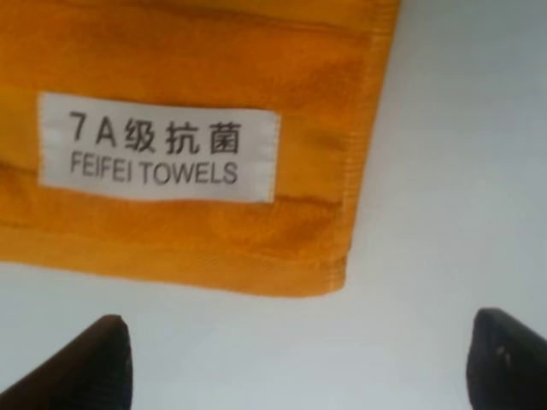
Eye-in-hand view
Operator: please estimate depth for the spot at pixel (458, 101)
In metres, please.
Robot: 0.160 m.
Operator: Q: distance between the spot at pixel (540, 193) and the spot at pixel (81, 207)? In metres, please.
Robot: 0.151 m.
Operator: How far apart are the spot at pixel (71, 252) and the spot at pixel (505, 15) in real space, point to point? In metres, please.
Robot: 0.160 m.
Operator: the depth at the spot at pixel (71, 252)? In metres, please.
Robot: 0.186 m.
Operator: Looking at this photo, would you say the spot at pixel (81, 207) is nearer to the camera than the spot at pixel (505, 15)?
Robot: No.
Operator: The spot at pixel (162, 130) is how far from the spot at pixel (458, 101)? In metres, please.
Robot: 0.092 m.
